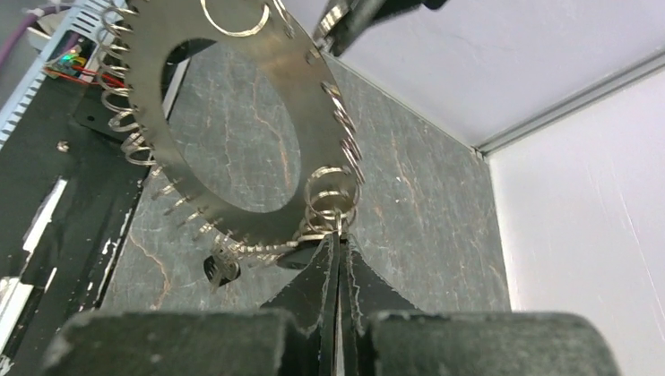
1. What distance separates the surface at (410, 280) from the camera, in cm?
around 60.6 centimeters
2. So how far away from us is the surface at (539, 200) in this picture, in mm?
around 829 millimeters
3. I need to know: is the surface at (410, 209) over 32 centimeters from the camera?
yes
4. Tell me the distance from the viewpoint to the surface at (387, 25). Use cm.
around 73.1 centimeters
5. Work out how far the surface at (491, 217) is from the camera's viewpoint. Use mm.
around 846 millimeters
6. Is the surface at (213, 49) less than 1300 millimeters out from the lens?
yes
